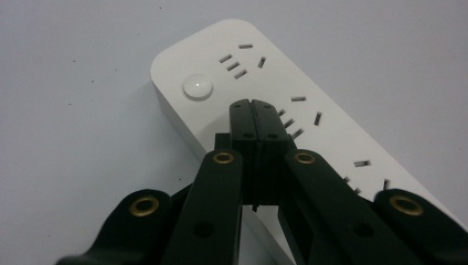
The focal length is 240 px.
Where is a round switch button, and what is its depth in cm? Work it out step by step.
Location: (198, 87)
Edge pixels: (183, 87), (212, 87)
Apparent span = 212 − 183 = 29 px
Real span ≈ 1.4 cm
Depth = focal length × real span / apparent span = 240 × 1.4 / 29 = 11.6 cm
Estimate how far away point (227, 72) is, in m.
0.13
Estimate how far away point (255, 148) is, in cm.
8.1
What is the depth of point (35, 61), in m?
0.16
